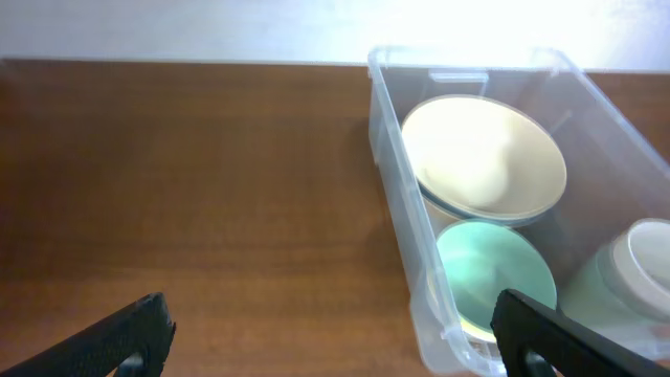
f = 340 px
From the jaws, how far left or right is the green bowl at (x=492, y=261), in millimetres? Roughly is fine.
=> Right: 175 mm
how far do I still have to push forward to be even with the green bowl
[millimetres] Roughly is fine.
=> ~233 mm
